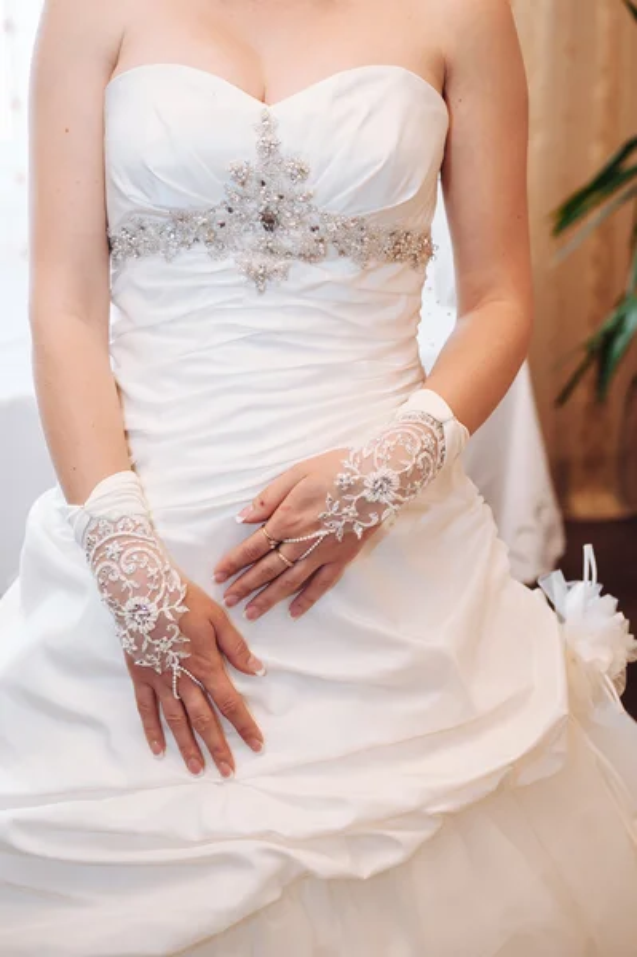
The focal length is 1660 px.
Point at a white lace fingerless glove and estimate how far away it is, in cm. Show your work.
Location: (133, 574)
Endpoints: (101, 482), (178, 697)
Apparent size = √((178 - 101)² + (697 - 482)²) = 228 px
Physical size ≈ 18.3 cm
Distance from the camera = focal length × physical size / apparent size = 1660 × 18.3 / 228 = 133.2 cm
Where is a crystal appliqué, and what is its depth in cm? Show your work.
Location: (269, 222)
Endpoints: (109, 232), (428, 235)
Apparent size = √((428 - 109)² + (235 - 232)²) = 319 px
Physical size ≈ 28.6 cm
Distance from the camera = focal length × physical size / apparent size = 1660 × 28.6 / 319 = 148.8 cm
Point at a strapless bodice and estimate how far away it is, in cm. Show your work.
Location: (265, 265)
Endpoints: (205, 495), (310, 86)
Apparent size = √((310 - 205)² + (495 - 86)²) = 422 px
Physical size ≈ 37.6 cm
Distance from the camera = focal length × physical size / apparent size = 1660 × 37.6 / 422 = 147.9 cm
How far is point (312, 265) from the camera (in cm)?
148.8
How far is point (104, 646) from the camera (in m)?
1.35
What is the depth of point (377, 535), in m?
1.41
